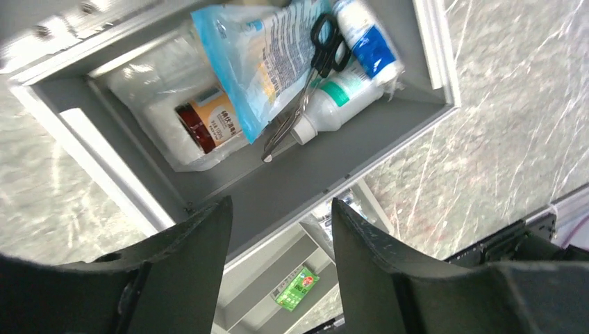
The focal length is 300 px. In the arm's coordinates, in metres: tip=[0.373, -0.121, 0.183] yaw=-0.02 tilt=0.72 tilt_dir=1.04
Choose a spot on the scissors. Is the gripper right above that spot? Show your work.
Scissors: pixel (324, 62)
Spot straight below the gripper: (224, 147)
Gap right in the picture ≈ 0.092 m
Gap up in the picture ≈ 0.077 m
Picture right, in the arm's axes = (cos(yaw), sin(yaw)) = (cos(-0.02), sin(-0.02)) = (1.000, -0.020)
Picture up, in the arm's axes = (-sin(yaw), cos(yaw)) = (0.020, 1.000)
Move = gap right × picture right + gap up × picture up = 0.092 × (1.000, -0.020) + 0.077 × (0.020, 1.000) = (0.094, 0.075) m
Goal = tip + move = (0.373, -0.121) + (0.094, 0.075) = (0.467, -0.046) m
Length of the move = √(0.094² + 0.075²) = 0.120 m
Lined up (within 0.02 m)? 0.120 ≥ 0.02, so no
